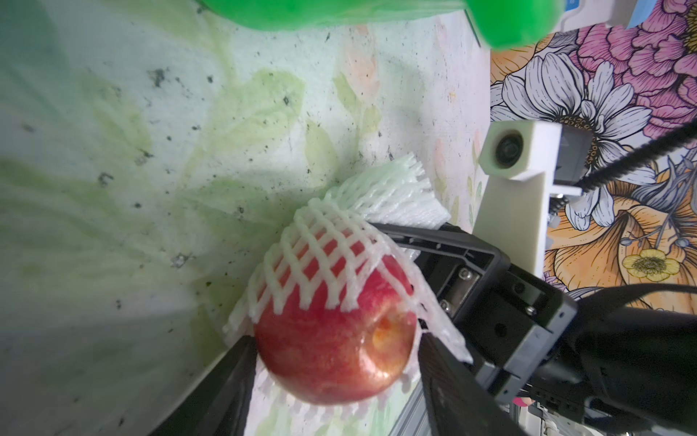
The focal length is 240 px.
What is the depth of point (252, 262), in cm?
10.7
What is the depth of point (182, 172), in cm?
8.5
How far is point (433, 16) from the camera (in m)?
0.255
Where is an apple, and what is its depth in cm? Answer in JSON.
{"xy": [323, 362], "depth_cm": 7.7}
